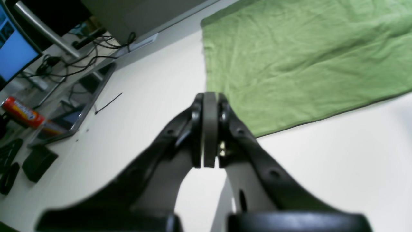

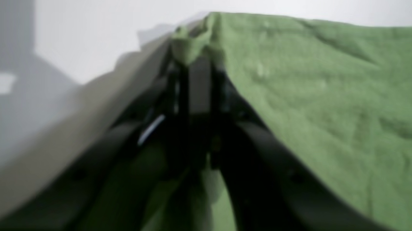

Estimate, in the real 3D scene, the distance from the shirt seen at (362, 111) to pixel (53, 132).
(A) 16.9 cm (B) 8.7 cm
A
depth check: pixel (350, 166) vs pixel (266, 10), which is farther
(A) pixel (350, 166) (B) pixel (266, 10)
A
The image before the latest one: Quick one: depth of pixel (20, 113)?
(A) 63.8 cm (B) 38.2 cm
A
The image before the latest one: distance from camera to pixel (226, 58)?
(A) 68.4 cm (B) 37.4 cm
B
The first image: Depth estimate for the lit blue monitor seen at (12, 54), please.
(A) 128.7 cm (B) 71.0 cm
B
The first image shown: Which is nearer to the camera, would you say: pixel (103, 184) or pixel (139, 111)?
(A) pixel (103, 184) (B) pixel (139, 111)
A
